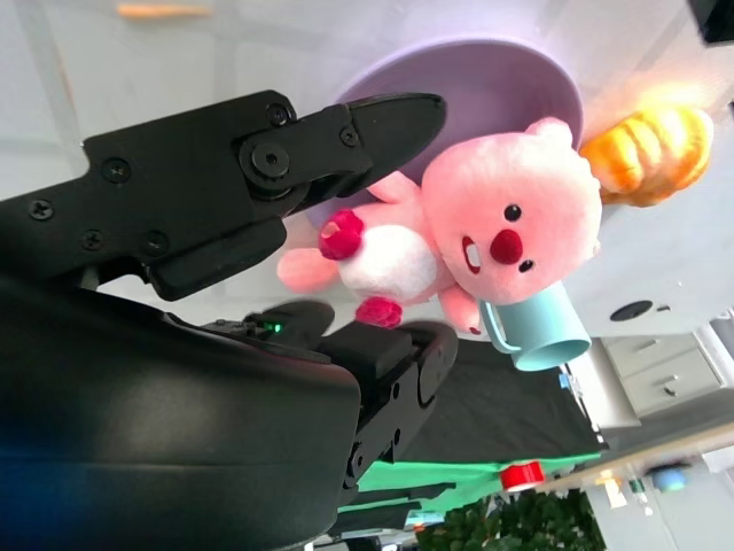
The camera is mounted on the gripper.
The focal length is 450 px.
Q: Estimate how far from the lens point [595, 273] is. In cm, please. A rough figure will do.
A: 52 cm.
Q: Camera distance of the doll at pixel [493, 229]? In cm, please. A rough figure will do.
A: 28 cm.
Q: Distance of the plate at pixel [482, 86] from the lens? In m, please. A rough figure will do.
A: 0.28 m.
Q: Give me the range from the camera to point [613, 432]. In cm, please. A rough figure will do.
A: 156 cm.
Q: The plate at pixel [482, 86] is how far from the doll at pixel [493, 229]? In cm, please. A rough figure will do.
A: 9 cm.
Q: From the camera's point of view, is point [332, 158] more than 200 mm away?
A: No.
